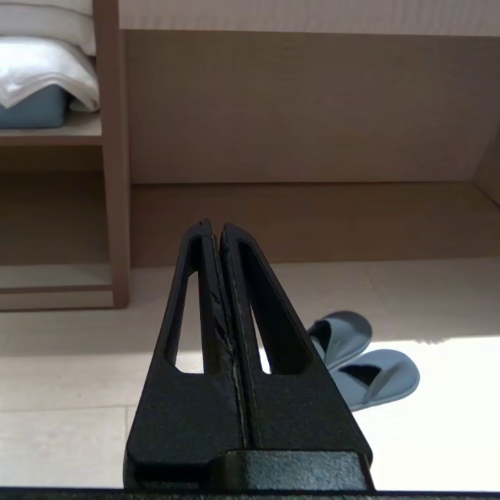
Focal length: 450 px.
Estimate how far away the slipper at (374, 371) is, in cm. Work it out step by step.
Real size ≈ 10.0 cm
Edge pixels: (365, 354), (389, 401)
Size in the image = √((389 − 365)² + (401 − 354)²) = 53 px
Depth = focal length × real size ÷ size in the image = 450 × 10.0 ÷ 53 = 84.9 cm
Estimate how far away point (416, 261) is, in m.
1.196
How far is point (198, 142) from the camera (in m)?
1.351
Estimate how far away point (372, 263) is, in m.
1.181
